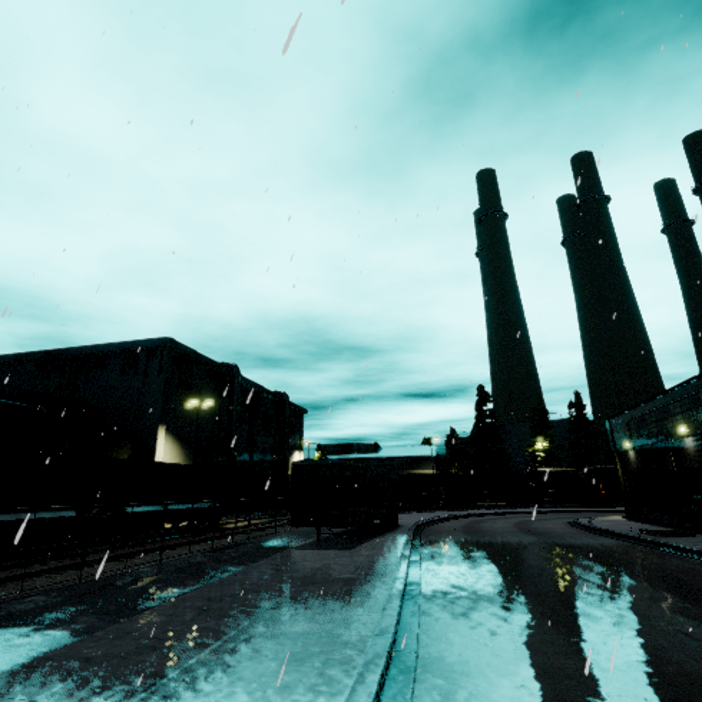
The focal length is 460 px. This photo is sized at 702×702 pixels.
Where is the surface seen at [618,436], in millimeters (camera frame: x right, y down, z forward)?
(21158, 6907, 38778)

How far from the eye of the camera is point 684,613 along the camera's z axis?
1112 cm

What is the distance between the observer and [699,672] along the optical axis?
25.1 ft

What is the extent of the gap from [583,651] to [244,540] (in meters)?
19.8

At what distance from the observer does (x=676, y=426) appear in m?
29.1

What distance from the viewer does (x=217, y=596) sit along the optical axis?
11.3 meters

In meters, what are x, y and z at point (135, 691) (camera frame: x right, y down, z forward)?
(-2.81, 4.40, 5.92)

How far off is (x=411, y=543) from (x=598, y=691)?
17.4m

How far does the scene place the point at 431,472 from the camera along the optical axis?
246 feet

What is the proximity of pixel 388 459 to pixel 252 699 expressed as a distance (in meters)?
72.6

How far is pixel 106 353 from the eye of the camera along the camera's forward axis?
1651 inches

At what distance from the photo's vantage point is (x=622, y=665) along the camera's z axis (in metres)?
7.90

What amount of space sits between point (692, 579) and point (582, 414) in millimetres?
65208

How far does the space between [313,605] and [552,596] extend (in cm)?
655

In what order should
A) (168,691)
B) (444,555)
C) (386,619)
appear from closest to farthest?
(168,691) → (386,619) → (444,555)

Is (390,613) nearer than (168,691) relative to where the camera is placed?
No

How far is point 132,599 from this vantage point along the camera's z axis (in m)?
12.3

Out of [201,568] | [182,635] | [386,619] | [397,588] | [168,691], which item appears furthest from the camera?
[201,568]

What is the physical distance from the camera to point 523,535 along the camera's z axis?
29.6m

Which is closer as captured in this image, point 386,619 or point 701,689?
point 701,689

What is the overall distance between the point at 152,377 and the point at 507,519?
35.2 meters

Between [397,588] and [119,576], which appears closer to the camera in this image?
[397,588]

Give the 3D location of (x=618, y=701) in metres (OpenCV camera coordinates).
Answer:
(3.50, 4.66, 6.59)
